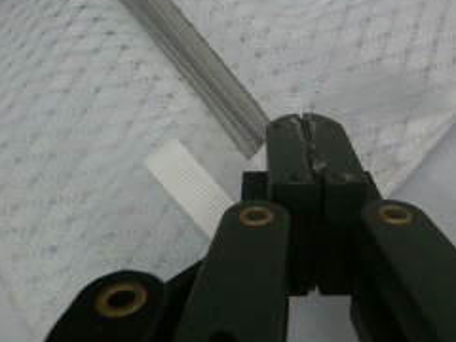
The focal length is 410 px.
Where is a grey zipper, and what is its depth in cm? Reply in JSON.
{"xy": [177, 44], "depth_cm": 13.1}
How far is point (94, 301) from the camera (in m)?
0.06
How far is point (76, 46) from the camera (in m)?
0.14
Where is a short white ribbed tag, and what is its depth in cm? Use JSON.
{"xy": [185, 187], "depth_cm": 9.8}
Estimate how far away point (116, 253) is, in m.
0.09
